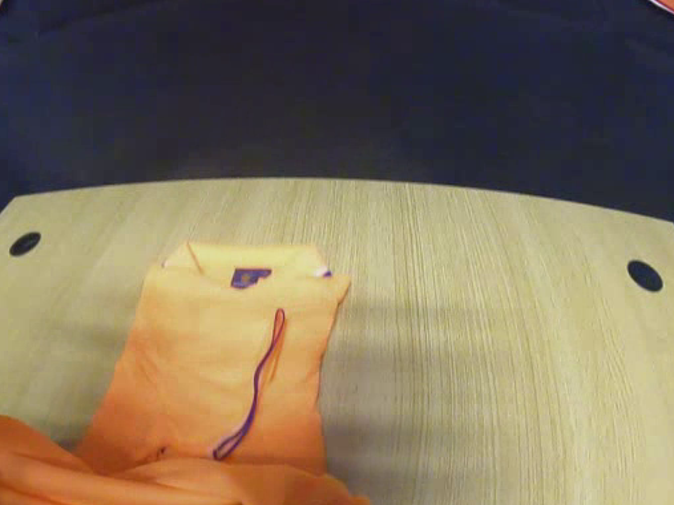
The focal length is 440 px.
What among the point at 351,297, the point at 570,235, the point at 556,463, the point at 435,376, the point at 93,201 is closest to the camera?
the point at 556,463

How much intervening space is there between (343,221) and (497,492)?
1.217 feet

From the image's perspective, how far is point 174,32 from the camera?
396mm

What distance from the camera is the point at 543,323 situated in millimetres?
398

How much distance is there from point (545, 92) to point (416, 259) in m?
0.273

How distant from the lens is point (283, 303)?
16.09 inches

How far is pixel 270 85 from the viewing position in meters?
0.460

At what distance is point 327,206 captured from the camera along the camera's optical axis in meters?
0.540

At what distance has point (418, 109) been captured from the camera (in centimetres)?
46.7

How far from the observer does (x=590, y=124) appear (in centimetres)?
42.6

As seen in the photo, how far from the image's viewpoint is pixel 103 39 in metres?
0.395

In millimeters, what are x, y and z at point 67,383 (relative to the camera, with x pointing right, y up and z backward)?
(-252, -132, -325)

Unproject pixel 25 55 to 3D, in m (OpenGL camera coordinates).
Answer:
(-0.378, 0.328, -0.396)

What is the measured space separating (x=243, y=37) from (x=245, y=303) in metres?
0.327

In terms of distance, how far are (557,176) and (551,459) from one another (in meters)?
0.396

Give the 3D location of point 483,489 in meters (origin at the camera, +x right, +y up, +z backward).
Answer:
(0.117, -0.188, -0.256)

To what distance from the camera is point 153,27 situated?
0.387 meters

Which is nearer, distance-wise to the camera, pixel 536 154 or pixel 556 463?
pixel 556 463

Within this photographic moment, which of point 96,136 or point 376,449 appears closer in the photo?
point 376,449

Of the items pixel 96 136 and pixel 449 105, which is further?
pixel 96 136

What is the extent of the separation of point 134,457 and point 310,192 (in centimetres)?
42.5

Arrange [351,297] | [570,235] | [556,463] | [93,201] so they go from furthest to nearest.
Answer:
[93,201], [570,235], [351,297], [556,463]

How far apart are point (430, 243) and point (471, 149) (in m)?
0.149
